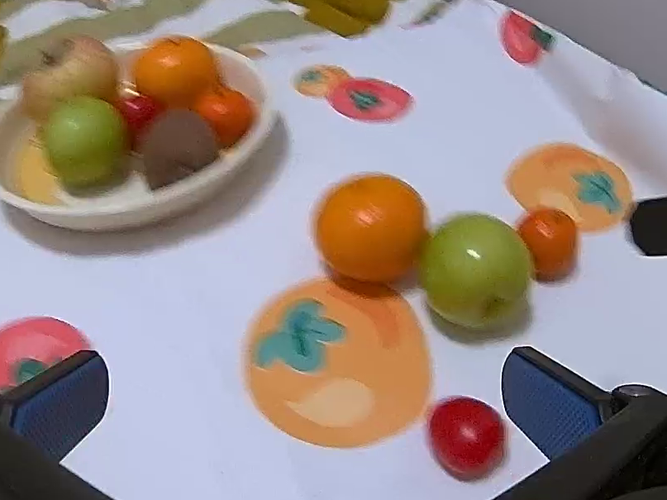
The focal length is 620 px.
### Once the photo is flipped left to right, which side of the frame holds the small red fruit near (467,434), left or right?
left

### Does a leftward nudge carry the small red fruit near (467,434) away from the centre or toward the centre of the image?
toward the centre

